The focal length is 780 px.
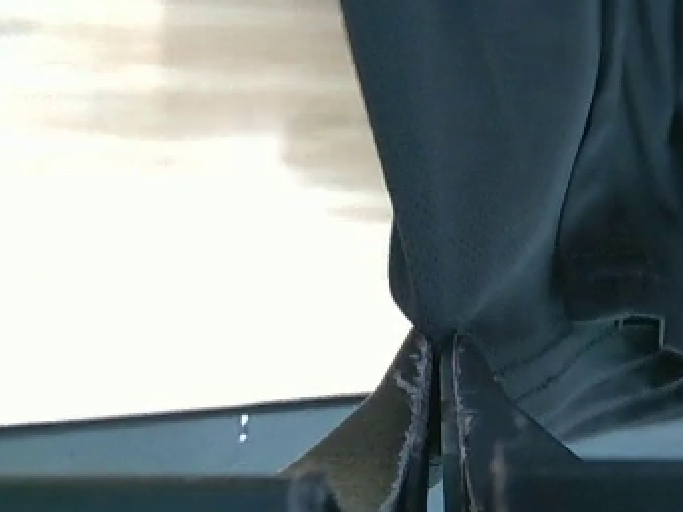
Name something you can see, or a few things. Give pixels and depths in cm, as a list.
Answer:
- cloth [654, 74]: 21.3 cm

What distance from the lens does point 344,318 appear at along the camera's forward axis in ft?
0.788

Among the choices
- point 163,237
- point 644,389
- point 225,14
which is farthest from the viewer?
point 644,389

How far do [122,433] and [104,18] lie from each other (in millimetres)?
121

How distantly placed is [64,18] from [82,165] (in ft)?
0.118

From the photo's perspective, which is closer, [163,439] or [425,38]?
[425,38]

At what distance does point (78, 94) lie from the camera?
0.199 meters

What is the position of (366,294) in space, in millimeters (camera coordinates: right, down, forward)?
(8, 12, 237)

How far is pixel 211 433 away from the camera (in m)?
0.250

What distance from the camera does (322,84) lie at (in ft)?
0.678

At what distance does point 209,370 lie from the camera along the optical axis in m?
0.240

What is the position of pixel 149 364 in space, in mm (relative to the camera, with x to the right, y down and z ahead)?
(-54, 31, 236)

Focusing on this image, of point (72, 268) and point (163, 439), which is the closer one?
point (72, 268)

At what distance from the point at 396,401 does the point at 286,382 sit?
0.140 metres

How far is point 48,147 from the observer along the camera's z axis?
204 millimetres

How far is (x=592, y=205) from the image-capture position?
0.731ft

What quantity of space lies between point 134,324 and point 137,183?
0.042 m

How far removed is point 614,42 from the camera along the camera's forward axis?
0.674 ft
